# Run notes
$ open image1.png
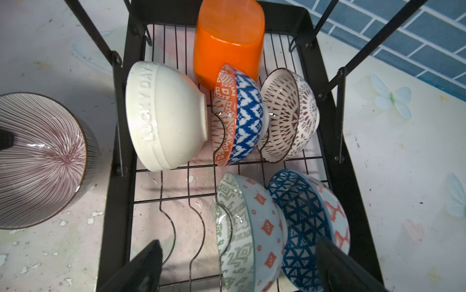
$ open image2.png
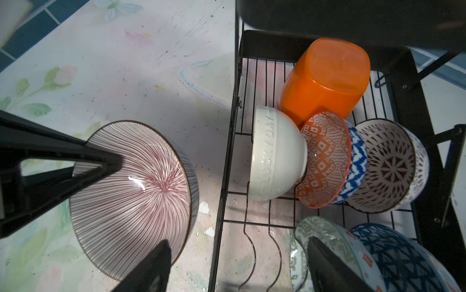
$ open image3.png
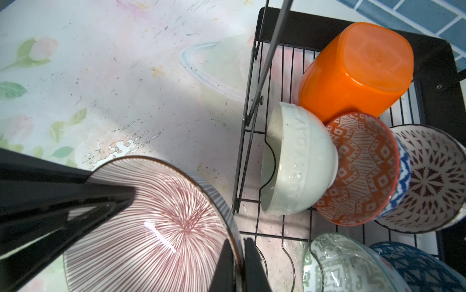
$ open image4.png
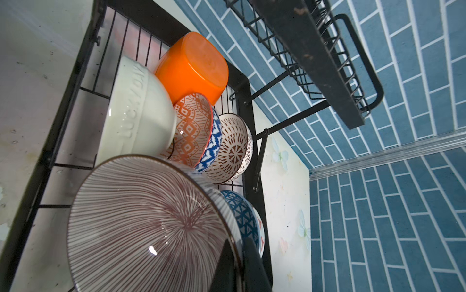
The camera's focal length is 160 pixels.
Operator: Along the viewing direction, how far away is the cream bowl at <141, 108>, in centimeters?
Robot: Around 14.3 centimeters.
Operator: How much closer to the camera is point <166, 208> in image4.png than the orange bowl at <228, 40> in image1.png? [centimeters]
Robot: 7.0 centimeters.
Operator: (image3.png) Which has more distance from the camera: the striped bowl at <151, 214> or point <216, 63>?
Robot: Point <216, 63>.
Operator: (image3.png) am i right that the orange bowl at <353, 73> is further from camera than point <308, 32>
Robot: No.
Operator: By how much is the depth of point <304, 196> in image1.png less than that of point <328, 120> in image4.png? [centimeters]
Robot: 33.1 centimeters.
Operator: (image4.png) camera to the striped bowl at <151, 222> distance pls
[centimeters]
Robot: Around 12.4 centimeters.
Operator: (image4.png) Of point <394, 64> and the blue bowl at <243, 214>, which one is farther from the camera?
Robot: Point <394, 64>.
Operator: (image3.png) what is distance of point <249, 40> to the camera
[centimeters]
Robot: Around 30.2 centimeters.
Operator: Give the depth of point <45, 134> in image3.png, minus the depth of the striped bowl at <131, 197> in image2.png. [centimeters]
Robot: 8.3 centimeters.
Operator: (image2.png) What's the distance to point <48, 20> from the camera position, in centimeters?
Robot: Around 38.0 centimeters.
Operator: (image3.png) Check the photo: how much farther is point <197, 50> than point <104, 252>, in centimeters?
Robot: Around 17.4 centimeters.
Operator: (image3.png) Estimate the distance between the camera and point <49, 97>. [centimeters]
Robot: Around 25.7 centimeters.
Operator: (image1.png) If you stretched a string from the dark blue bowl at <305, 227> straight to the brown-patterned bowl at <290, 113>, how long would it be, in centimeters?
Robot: Around 15.2 centimeters.
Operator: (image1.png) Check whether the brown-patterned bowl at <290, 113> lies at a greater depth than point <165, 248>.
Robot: Yes.
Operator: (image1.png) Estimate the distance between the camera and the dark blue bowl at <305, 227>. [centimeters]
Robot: Around 22.0 centimeters.
